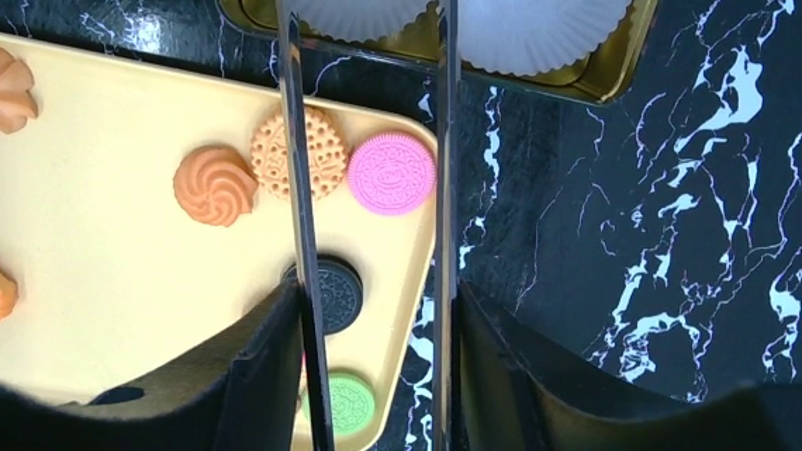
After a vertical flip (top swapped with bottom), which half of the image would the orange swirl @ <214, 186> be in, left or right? left
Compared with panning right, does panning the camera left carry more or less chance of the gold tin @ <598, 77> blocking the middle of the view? less
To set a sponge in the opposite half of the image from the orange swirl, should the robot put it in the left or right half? right
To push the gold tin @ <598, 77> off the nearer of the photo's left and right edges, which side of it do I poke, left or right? left
